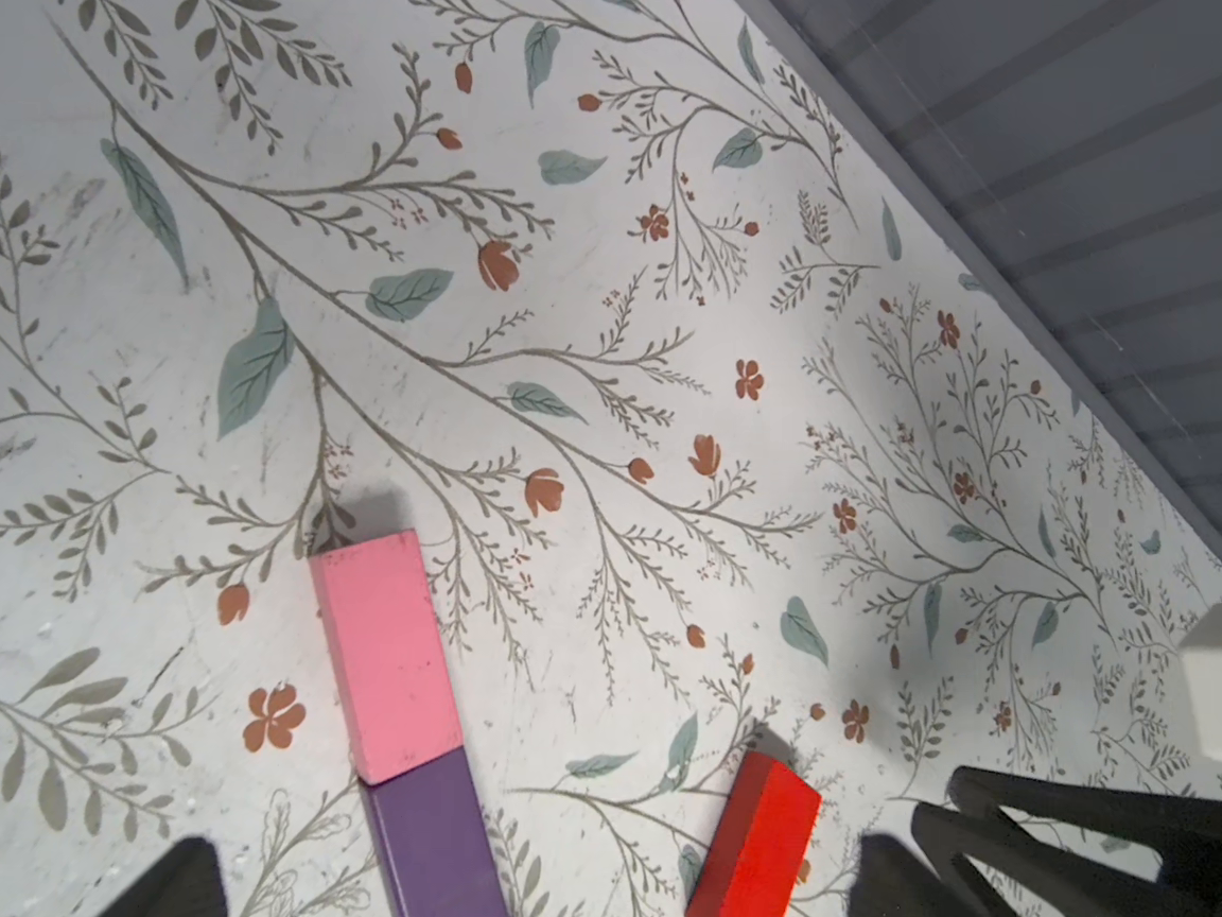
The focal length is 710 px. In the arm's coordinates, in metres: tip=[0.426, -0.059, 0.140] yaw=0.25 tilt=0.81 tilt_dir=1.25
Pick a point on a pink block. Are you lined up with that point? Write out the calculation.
Pink block: at (380, 623)
Where the gripper would land, going straight down: (318, 734)
Error right in the image ≈ 0.011 m
Error up in the image ≈ 0.028 m
Image right, in the arm's axes = (cos(yaw), sin(yaw)) = (cos(0.25), sin(0.25)) = (0.969, 0.247)
Image up, in the arm's axes = (-sin(yaw), cos(yaw)) = (-0.247, 0.969)
Move = error right · image right + error up · image up = 0.011 · (0.969, 0.247) + 0.028 · (-0.247, 0.969) = (0.004, 0.030) m
Goal = tip + move = (0.426, -0.059) + (0.004, 0.030) = (0.430, -0.029) m
Distance to move = √(0.004² + 0.030²) = 0.030 m
Lined up (within 0.02 m)? 0.030 ≥ 0.02, so no
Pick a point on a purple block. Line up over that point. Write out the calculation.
Purple block: at (422, 809)
Where the gripper would land, going straight down: (318, 734)
Error right in the image ≈ 0.025 m
Error up in the image ≈ -0.019 m
Image right, in the arm's axes = (cos(yaw), sin(yaw)) = (cos(0.25), sin(0.25)) = (0.969, 0.247)
Image up, in the arm's axes = (-sin(yaw), cos(yaw)) = (-0.247, 0.969)
Move = error right · image right + error up · image up = 0.025 · (0.969, 0.247) + (-0.019) · (-0.247, 0.969) = (0.029, -0.012) m
Goal = tip + move = (0.426, -0.059) + (0.029, -0.012) = (0.455, -0.071) m
Distance to move = √(0.029² + (-0.012)²) = 0.031 m
Lined up to begin with (within 0.02 m)? 0.031 ≥ 0.02, so no
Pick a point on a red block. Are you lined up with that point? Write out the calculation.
Red block: at (769, 814)
Where the gripper would land, going straight down: (318, 734)
Error right in the image ≈ 0.154 m
Error up in the image ≈ -0.035 m
Image right, in the arm's axes = (cos(yaw), sin(yaw)) = (cos(0.25), sin(0.25)) = (0.969, 0.247)
Image up, in the arm's axes = (-sin(yaw), cos(yaw)) = (-0.247, 0.969)
Move = error right · image right + error up · image up = 0.154 · (0.969, 0.247) + (-0.035) · (-0.247, 0.969) = (0.158, 0.004) m
Goal = tip + move = (0.426, -0.059) + (0.158, 0.004) = (0.584, -0.055) m
Distance to move = √(0.158² + 0.004²) = 0.158 m
Lined up (within 0.02 m)? 0.158 ≥ 0.02, so no
